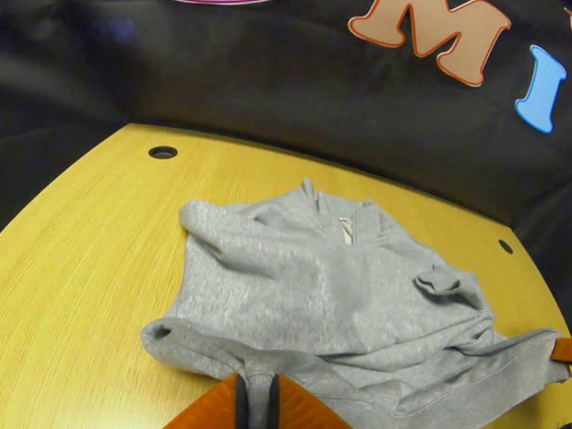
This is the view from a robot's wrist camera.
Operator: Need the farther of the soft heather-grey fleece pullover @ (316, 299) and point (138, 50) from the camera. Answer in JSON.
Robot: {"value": "point (138, 50)"}
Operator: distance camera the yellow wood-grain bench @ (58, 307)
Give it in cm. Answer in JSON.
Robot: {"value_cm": 21.1}
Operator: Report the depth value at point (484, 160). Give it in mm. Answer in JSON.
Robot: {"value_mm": 527}
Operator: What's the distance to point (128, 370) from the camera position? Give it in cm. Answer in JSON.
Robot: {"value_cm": 18.9}
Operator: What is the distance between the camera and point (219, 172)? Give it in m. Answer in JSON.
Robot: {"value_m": 0.482}
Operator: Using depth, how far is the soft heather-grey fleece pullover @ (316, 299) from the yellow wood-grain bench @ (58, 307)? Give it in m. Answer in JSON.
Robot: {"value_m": 0.256}
